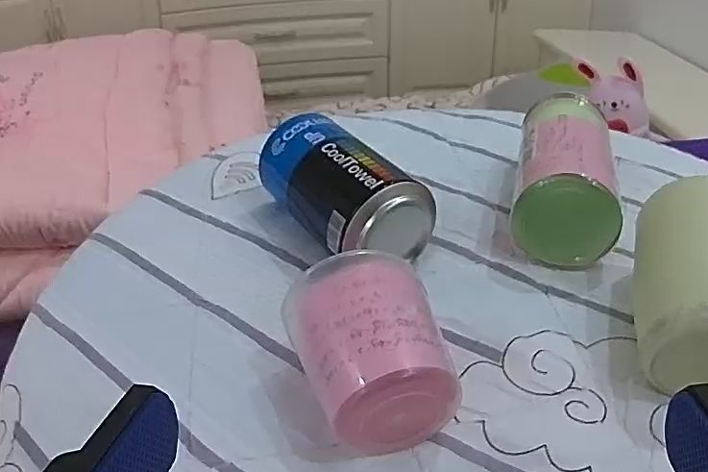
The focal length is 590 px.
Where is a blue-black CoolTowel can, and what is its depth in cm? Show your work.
Position in the image: (344, 198)
Opposite edges: (312, 237), (375, 151)
Span in the image = √((375 − 312)² + (237 − 151)²) = 107 px
Real span ≈ 6.1 cm
Distance = focal length × real span ÷ span in the image = 590 × 6.1 ÷ 107 = 33.6 cm
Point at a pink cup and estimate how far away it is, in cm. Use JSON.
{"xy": [376, 359], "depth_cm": 22.1}
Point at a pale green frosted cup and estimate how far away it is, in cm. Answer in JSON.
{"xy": [697, 296], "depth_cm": 24.9}
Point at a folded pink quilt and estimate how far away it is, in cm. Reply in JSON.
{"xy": [26, 185], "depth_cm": 71.5}
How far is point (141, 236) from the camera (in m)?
0.36
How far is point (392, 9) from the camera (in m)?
2.00
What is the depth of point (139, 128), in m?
0.94
